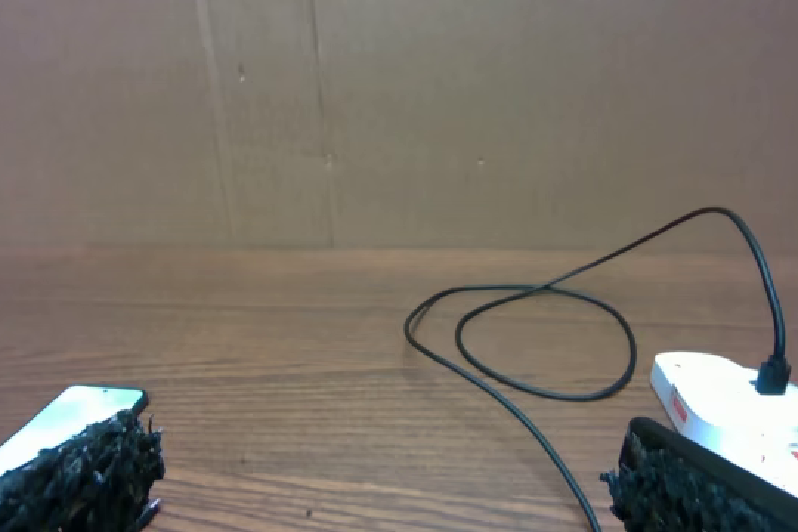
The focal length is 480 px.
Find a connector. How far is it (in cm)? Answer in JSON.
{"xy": [773, 370], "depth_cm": 29.6}
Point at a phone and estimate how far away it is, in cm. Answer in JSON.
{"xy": [84, 405], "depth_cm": 37.4}
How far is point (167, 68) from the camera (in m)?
0.581
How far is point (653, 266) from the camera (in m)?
0.547
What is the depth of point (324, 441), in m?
0.338
